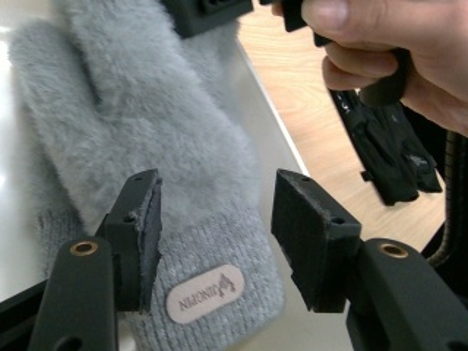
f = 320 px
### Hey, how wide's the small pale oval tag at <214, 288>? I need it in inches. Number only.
0.7

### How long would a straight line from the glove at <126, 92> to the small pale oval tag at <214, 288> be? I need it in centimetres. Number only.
10.1

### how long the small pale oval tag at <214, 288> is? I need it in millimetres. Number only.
39

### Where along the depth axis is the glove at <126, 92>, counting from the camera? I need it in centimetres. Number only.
15.1

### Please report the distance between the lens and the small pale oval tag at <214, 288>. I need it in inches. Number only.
5.8

